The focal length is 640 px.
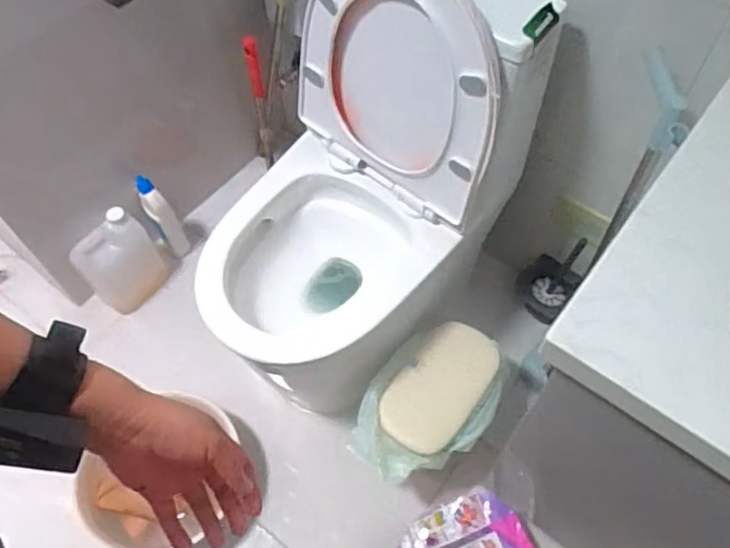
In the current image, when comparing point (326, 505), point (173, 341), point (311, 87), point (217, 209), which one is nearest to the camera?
point (311, 87)

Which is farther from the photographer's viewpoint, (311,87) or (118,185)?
(118,185)

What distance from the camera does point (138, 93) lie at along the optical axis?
1249 millimetres

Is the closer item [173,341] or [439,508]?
[439,508]

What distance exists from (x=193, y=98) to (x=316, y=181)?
41.7cm

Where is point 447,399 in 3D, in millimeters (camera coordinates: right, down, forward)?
(148, 225, 1147)

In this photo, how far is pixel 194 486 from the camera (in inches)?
19.50

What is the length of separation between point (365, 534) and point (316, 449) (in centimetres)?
19.1

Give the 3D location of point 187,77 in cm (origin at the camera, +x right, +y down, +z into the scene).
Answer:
(-37.8, -41.8, 137.8)

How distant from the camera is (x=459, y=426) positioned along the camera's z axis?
112.2cm

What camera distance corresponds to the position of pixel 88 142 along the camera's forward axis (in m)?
1.410

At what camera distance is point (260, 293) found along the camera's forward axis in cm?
117.0

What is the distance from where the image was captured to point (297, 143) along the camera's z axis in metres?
1.228

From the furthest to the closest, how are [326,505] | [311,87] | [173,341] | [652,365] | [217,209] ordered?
[217,209], [173,341], [326,505], [311,87], [652,365]

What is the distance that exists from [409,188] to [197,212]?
77.3 centimetres

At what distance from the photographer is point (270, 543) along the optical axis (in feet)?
4.134

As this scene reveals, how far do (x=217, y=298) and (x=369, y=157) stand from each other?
14.29 inches

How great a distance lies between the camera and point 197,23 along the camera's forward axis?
123.1 cm

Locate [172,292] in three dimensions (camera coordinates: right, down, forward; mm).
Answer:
(-457, 44, 1541)

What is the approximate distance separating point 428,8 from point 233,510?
0.691 m

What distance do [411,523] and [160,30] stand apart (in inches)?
42.62

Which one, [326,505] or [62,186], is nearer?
[326,505]

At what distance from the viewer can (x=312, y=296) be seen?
1.223 meters
